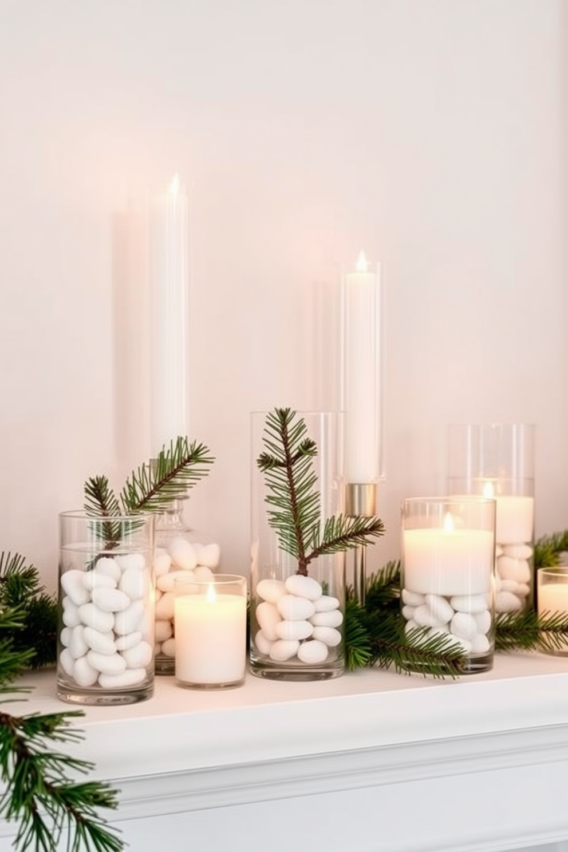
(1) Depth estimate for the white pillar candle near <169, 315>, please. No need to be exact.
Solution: 150 centimeters
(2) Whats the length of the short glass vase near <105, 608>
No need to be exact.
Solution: 15 centimeters
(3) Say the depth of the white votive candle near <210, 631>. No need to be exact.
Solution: 137 centimeters
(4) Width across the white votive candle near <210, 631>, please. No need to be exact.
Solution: 6 centimeters
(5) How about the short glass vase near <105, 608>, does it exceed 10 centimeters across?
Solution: No
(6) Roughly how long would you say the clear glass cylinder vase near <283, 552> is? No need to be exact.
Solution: 23 centimeters
